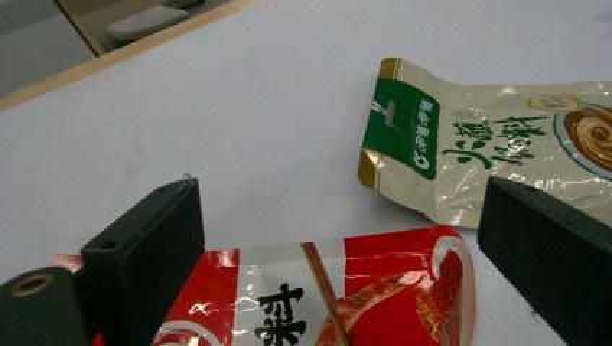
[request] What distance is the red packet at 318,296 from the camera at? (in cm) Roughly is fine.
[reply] 14 centimetres
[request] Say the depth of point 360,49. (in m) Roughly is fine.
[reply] 0.29 metres
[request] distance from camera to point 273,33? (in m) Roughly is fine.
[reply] 0.34 metres
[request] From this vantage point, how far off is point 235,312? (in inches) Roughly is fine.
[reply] 6 inches
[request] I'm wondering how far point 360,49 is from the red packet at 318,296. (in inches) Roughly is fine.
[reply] 9 inches
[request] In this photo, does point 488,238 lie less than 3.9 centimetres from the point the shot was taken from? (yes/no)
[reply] no
